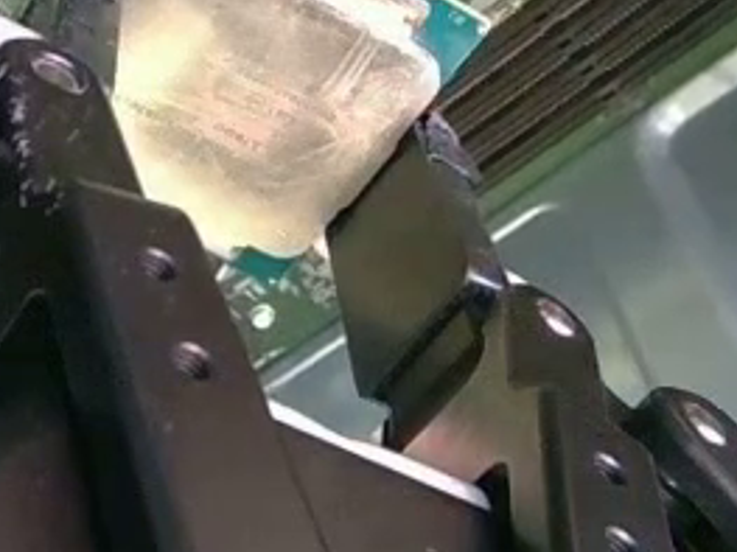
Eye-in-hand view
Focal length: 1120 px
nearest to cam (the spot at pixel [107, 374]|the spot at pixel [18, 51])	The spot at pixel [107, 374].
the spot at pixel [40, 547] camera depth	6.7 centimeters.
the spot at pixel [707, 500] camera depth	11.4 centimeters.
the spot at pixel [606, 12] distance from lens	28.5 centimeters.
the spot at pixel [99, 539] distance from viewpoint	6.9 centimeters.
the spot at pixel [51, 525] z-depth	6.9 centimeters.
